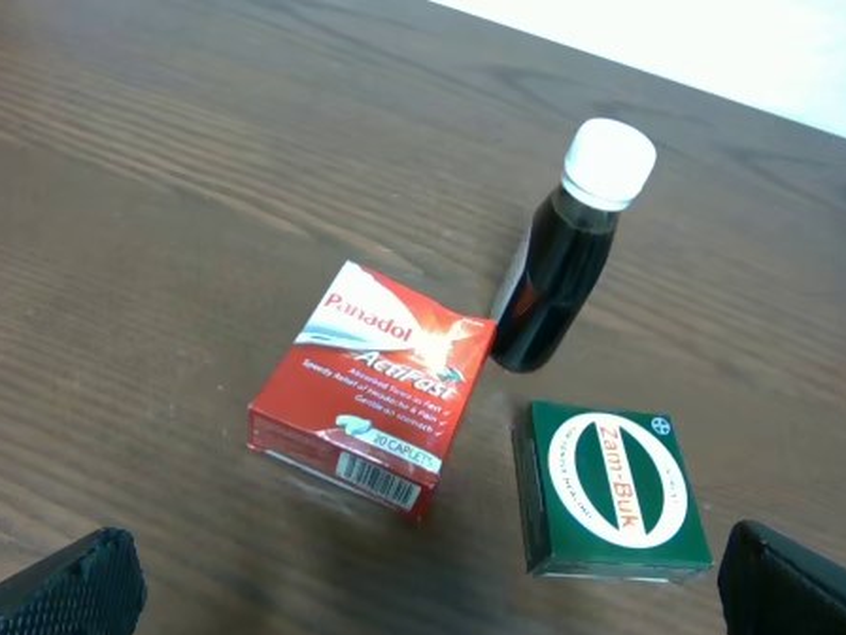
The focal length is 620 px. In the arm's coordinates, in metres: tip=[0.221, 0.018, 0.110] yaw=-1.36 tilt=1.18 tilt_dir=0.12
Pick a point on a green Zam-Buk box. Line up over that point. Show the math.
Green Zam-Buk box: pixel (616, 486)
Where the gripper would land: below the picture
Error right in the picture ≈ 0.100 m
Error up in the picture ≈ 0.074 m
Picture right, in the arm's axes = (cos(yaw), sin(yaw)) = (cos(-1.36), sin(-1.36)) = (0.209, -0.978)
Picture up, in the arm's axes = (-sin(yaw), cos(yaw)) = (0.978, 0.209)
Move = error right · picture right + error up · picture up = 0.100 · (0.209, -0.978) + 0.074 · (0.978, 0.209) = (0.093, -0.082) m
Goal = tip + move = (0.221, 0.018) + (0.093, -0.082) = (0.314, -0.064) m
Length of the move = √(0.093² + (-0.082)²) = 0.124 m
Lined up before moving (within 0.02 m)? 0.124 ≥ 0.02, so no
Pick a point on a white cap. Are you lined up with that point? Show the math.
White cap: pixel (609, 163)
Where the gripper would land: below the picture
Error right in the picture ≈ 0.073 m
Error up in the picture ≈ 0.155 m
Picture right, in the arm's axes = (cos(yaw), sin(yaw)) = (cos(-1.36), sin(-1.36)) = (0.209, -0.978)
Picture up, in the arm's axes = (-sin(yaw), cos(yaw)) = (0.978, 0.209)
Move = error right · picture right + error up · picture up = 0.073 · (0.209, -0.978) + 0.155 · (0.978, 0.209) = (0.167, -0.039) m
Goal = tip + move = (0.221, 0.018) + (0.167, -0.039) = (0.388, -0.021) m
Length of the move = √(0.167² + (-0.039)²) = 0.171 m
Lined up (within 0.02 m)? 0.171 ≥ 0.02, so no
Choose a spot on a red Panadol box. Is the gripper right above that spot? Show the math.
Red Panadol box: pixel (369, 386)
Where the gripper would land: below the picture
Error right in the picture ≈ 0.003 m
Error up in the picture ≈ 0.101 m
Picture right, in the arm's axes = (cos(yaw), sin(yaw)) = (cos(-1.36), sin(-1.36)) = (0.209, -0.978)
Picture up, in the arm's axes = (-sin(yaw), cos(yaw)) = (0.978, 0.209)
Move = error right · picture right + error up · picture up = 0.003 · (0.209, -0.978) + 0.101 · (0.978, 0.209) = (0.099, 0.018) m
Goal = tip + move = (0.221, 0.018) + (0.099, 0.018) = (0.320, 0.036) m
Length of the move = √(0.099² + 0.018²) = 0.101 m
Lined up (within 0.02 m)? 0.101 ≥ 0.02, so no
